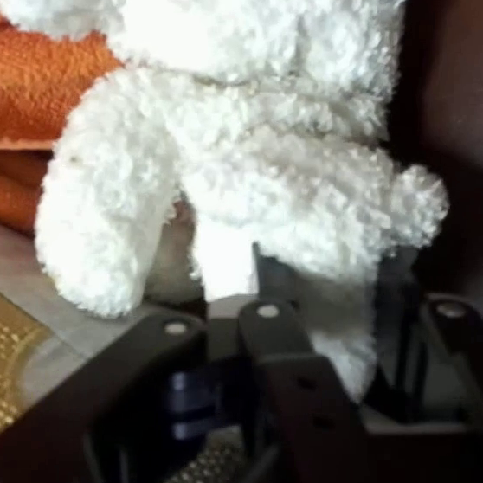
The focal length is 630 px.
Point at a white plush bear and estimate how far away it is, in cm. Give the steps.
Position in the image: (241, 9)
Endpoints: (47, 175), (384, 116)
Apparent size = √((384 - 47)² + (175 - 116)²) = 342 px
Physical size ≈ 10.1 cm
Depth = focal length × physical size / apparent size = 630 × 10.1 / 342 = 18.6 cm
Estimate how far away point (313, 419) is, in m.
0.089
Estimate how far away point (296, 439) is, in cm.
8.5
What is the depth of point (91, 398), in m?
0.100
